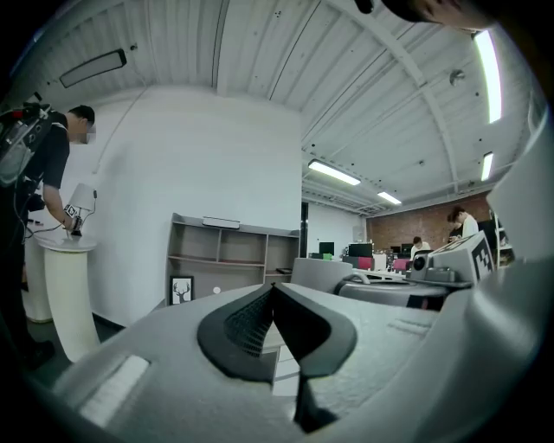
Is point (267, 125) farther from the camera than point (381, 142), or is it the other way around? -> point (381, 142)
Need to know if point (216, 135) is further from the camera than point (296, 297). Write 1 for yes and 0 for no. -> 1
Where along the depth axis is point (273, 170), counting from the camera? Roughly is fine. -> 113 centimeters
Could you work out the distance between point (267, 125) and point (381, 142)? Roughly is fine. -> 194 centimeters
Please tell me the depth of point (234, 156) as seen from the camera. Roughly is fine. -> 102 centimeters
the camera and point (167, 142) more than 200 centimeters apart? Write 1 for yes and 0 for no. -> 0
Taking depth into account, what's the distance between point (216, 135) and point (234, 156)? Roughly is fine. -> 28 centimeters
